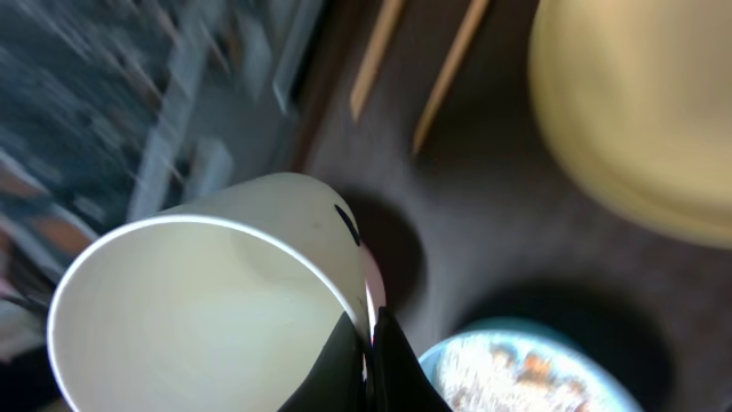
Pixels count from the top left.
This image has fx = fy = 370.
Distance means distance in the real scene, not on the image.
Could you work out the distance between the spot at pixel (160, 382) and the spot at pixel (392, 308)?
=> 0.170 m.
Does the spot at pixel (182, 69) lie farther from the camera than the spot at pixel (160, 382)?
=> Yes.
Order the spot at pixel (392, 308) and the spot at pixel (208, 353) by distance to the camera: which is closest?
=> The spot at pixel (208, 353).
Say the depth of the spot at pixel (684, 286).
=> 0.187 m.
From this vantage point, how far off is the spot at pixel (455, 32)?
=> 0.221 m.
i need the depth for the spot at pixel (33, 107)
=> 0.367 m.
